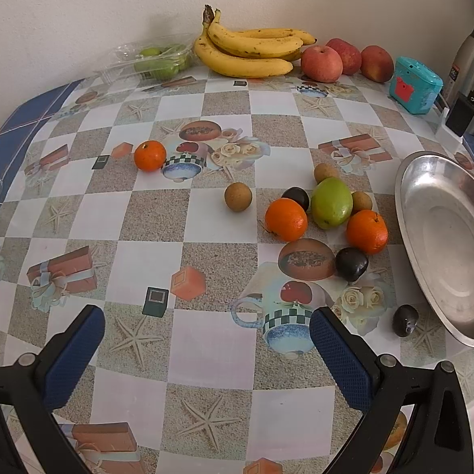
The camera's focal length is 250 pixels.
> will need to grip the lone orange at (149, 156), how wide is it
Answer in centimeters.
3.6 cm.
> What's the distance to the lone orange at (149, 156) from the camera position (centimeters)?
25.1 cm.
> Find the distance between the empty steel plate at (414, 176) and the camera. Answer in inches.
8.1 in.
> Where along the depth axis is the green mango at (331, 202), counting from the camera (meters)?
0.189 m.
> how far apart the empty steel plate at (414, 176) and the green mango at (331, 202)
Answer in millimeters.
145 mm.
